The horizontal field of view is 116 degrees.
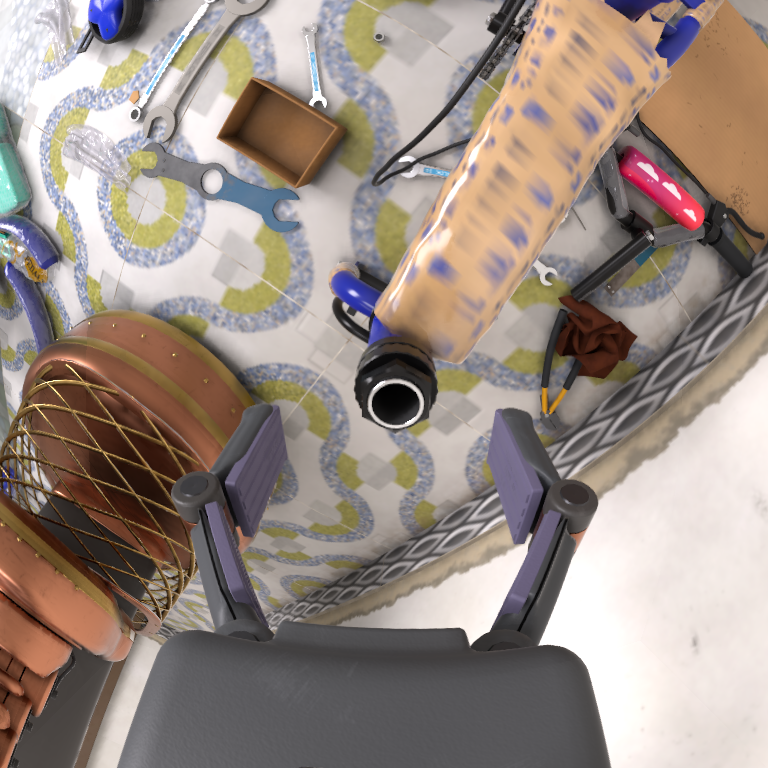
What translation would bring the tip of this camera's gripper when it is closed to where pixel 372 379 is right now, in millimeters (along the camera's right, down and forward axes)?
(-6, -24, 36)

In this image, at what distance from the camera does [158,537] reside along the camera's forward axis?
61.8 cm

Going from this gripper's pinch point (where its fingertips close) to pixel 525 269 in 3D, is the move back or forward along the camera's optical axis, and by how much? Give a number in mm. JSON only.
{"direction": "forward", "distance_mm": 48}

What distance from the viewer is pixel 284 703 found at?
37mm

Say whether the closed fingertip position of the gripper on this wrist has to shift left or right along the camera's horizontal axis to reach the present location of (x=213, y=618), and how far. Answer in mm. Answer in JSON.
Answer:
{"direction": "left", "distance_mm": 39}

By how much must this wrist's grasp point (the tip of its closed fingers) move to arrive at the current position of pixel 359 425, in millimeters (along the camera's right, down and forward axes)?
(-43, 50, 519)

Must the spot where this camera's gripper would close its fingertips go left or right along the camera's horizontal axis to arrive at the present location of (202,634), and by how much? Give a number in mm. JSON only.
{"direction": "left", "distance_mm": 30}

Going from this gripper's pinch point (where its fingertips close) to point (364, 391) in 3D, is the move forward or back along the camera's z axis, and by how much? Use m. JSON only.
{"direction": "forward", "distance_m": 0.038}

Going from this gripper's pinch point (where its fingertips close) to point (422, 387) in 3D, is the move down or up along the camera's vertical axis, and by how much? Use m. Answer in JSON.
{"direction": "up", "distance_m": 0.020}

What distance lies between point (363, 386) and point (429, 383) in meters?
0.03

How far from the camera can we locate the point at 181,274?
527 millimetres

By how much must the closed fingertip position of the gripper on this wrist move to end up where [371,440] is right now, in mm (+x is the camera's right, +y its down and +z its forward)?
(-23, 79, 536)

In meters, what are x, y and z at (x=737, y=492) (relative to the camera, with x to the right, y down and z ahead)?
(0.415, 0.127, 0.295)

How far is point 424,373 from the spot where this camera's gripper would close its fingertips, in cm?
5.6

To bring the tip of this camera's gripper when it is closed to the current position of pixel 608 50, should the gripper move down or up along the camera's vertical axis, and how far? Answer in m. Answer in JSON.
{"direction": "up", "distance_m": 0.204}

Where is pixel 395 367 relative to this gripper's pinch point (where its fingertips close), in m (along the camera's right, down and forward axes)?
(0.004, -0.029, 0.033)

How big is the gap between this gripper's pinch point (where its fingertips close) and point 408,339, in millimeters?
74

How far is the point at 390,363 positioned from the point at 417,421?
3.1 cm

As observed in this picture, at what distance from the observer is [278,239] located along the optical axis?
0.49 m

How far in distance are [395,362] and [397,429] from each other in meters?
0.03
